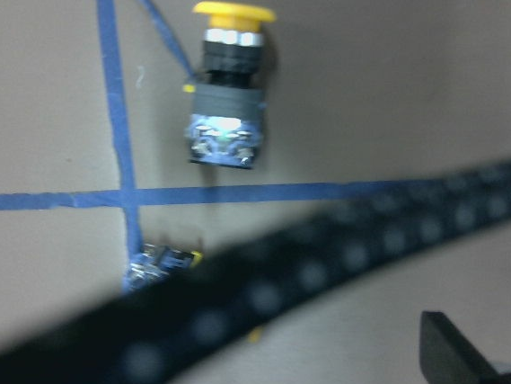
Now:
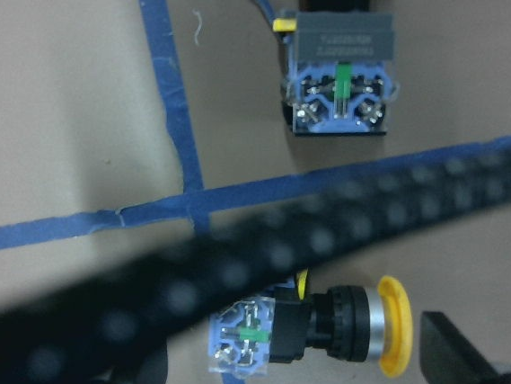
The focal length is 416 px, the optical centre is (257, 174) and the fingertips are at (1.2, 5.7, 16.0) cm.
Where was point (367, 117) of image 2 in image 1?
[240, 156]
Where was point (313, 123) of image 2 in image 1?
[204, 155]
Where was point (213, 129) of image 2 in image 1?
[145, 148]
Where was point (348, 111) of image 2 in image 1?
[226, 150]
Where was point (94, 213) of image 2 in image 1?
[56, 194]
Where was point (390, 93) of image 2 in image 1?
[257, 142]
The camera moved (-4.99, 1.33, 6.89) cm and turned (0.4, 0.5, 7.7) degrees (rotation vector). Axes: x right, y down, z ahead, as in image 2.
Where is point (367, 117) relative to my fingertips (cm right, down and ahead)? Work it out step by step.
Match in image 1: (240, 156)
Lens distortion: small
Without the rotation = (240, 156) rotated by (-0.4, -0.5, -7.7) degrees = (234, 162)
Parallax in x = 234 - 367 = -133 px
Pixels from centre = 234 - 257 = -23 px
Depth = (focal length × move right - pixels from centre × move ahead) / parallax = (416 × (-4.99) - (-23) × 6.89) / (-133) = (-2075.84 - (-158.47)) / (-133) = -1917.37 / (-133) = 14.4 cm
Right of the camera = (x - centre x) × depth / focal length = (367 - 257) × 14.4 / 416 = 3.8 cm
Down from the camera = (y - centre y) × depth / focal length = (117 - 174) × 14.4 / 416 = -2.0 cm
From the fingertips = (right, down, depth) - fingertips = (3.8, -2.0, 14.4) - (1.2, 5.7, 16.0) = (2.6, -7.7, -1.6) cm
Between the fingers? no
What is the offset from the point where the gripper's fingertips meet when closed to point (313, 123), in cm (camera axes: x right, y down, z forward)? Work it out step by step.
Match in image 1: (204, 155)
Lens distortion: small
Without the rotation = (204, 155) rotated by (-0.4, -0.5, -7.7) degrees = (198, 165)
Parallax in x = 198 - 313 = -115 px
Pixels from centre = 198 - 257 = -59 px
Depth = (focal length × move right - pixels from centre × move ahead) / parallax = (416 × (-4.99) - (-59) × 6.89) / (-115) = (-2075.84 - (-406.51)) / (-115) = -1669.33 / (-115) = 14.5 cm
Right of the camera = (x - centre x) × depth / focal length = (313 - 257) × 14.5 / 416 = 2.0 cm
Down from the camera = (y - centre y) × depth / focal length = (123 - 174) × 14.5 / 416 = -1.8 cm
From the fingertips = (right, down, depth) - fingertips = (2.0, -1.8, 14.5) - (1.2, 5.7, 16.0) = (0.8, -7.5, -1.5) cm
Between the fingers? no
